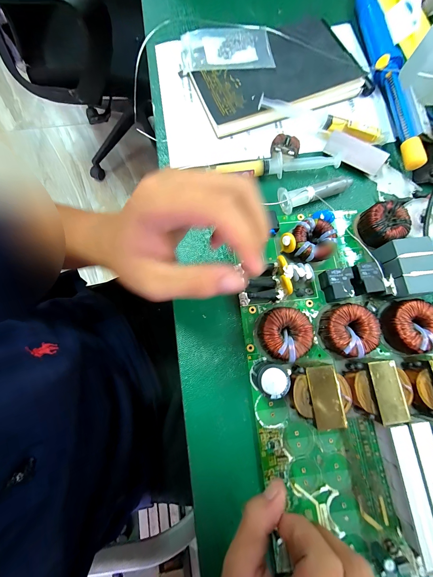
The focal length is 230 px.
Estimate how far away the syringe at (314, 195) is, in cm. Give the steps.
Endpoints: (277, 197), (351, 184)
True size: about 8.9 cm
Size in the image = sqrt((351 - 277)^2 + (197 - 184)^2) = 75 px
Distance = focal length * true size / size in the image = 230 * 8.9 / 75 = 27.3 cm
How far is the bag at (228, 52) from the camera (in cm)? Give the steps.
Endpoints: (181, 52), (270, 47)
True size: about 12.1 cm
Size in the image = sqrt((270 - 181)^2 + (52 - 47)^2) = 89 px
Distance = focal length * true size / size in the image = 230 * 12.1 / 89 = 31.3 cm
